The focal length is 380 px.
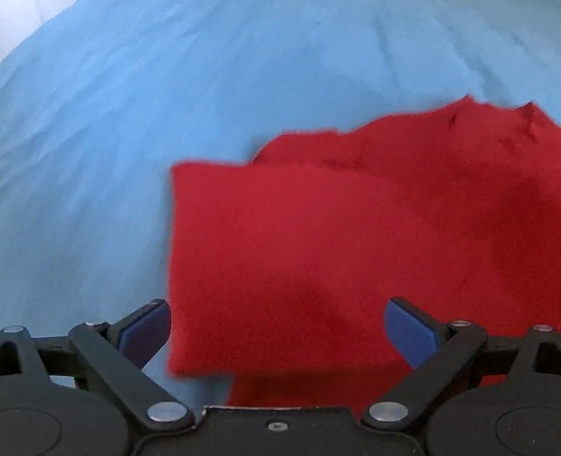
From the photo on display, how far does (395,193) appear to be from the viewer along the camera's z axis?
232 mm

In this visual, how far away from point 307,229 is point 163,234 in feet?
0.30

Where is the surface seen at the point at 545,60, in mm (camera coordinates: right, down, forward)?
(373, -232, 383)

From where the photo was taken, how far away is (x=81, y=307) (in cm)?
19.7

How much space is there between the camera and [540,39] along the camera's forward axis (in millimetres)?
428

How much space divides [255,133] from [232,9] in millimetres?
302

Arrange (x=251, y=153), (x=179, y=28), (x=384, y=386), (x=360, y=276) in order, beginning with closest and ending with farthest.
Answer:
(x=384, y=386) < (x=360, y=276) < (x=251, y=153) < (x=179, y=28)

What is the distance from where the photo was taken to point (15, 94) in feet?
1.14

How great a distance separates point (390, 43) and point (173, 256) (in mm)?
358

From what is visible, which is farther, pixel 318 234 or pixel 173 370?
pixel 318 234

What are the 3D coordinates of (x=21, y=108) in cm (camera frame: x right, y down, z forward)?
(-29.6, -13.4, 33.0)

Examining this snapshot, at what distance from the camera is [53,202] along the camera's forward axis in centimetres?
24.7

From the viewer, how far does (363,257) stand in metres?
0.20

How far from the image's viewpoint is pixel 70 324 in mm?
190

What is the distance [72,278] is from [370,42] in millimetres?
393

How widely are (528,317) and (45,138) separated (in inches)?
16.08

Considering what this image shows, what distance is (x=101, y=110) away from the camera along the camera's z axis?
0.32 m

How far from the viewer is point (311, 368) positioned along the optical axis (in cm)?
17.0

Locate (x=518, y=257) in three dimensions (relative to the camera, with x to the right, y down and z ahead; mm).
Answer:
(148, 19, 196)

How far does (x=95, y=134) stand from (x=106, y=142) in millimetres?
21

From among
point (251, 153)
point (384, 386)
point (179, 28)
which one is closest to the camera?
point (384, 386)

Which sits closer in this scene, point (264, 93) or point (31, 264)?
point (31, 264)

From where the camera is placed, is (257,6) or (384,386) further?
(257,6)
